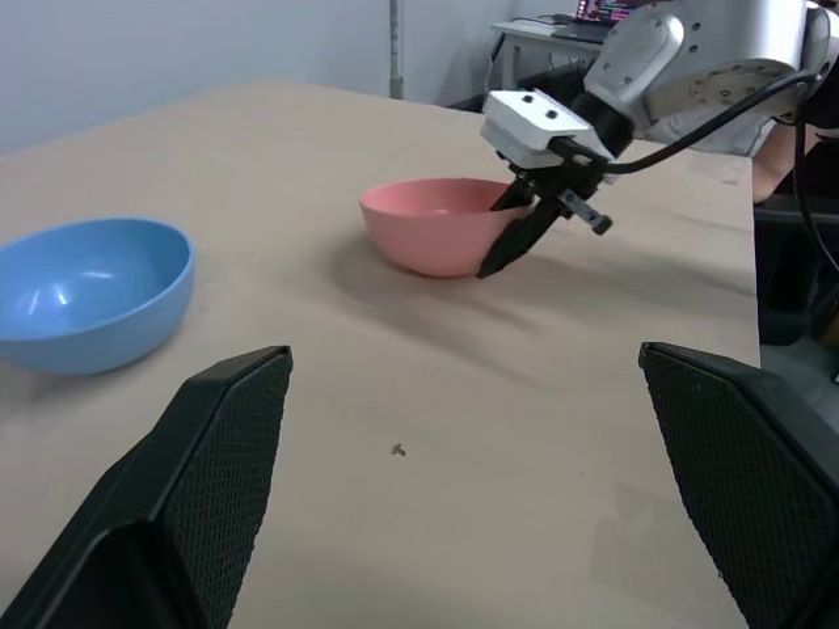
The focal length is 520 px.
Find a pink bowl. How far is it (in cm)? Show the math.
Pixel: (429, 219)
Opposite edges: (367, 227), (505, 227)
Size in pixels = 505 - 367 = 138 px
Physical size ≈ 10.5 cm
Distance = focal length · physical size / size in pixels = 520 · 10.5 / 138 = 39.6 cm
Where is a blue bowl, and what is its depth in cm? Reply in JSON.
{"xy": [95, 291], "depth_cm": 36.9}
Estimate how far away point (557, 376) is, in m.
0.317
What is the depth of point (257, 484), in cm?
8.0
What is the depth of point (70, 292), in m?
0.359
